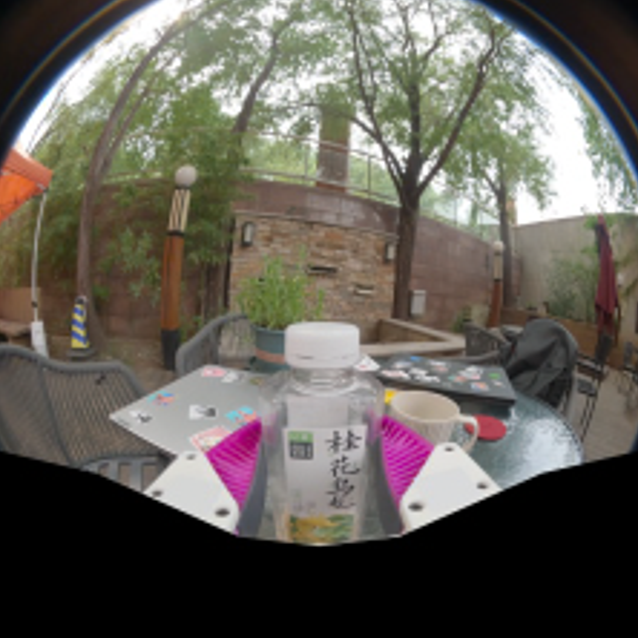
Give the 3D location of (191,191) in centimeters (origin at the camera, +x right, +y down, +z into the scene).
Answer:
(-142.7, -142.1, 226.1)

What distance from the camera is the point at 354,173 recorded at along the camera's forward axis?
137.44 inches

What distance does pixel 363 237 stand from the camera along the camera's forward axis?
145.02 inches

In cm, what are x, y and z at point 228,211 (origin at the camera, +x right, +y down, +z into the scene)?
(-101.4, -120.3, 249.8)

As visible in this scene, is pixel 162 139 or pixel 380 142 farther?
pixel 380 142

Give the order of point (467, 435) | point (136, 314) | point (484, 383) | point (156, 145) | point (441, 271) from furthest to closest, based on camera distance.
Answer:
1. point (441, 271)
2. point (136, 314)
3. point (156, 145)
4. point (484, 383)
5. point (467, 435)

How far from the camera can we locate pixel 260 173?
10.093ft

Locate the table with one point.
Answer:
[530, 435]

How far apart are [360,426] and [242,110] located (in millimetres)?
4133

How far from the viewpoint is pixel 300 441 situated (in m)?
0.095

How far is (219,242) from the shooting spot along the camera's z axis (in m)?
2.636

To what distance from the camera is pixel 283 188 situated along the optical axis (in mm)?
3236

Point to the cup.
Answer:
[435, 421]

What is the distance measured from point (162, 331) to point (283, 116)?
353.3cm

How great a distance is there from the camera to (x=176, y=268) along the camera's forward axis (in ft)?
6.986

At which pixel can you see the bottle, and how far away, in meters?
(323, 435), 0.095 meters

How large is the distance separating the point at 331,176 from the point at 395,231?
1.364m

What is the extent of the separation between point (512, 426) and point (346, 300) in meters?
3.464

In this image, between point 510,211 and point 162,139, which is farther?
point 510,211

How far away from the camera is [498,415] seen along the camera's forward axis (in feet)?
1.298
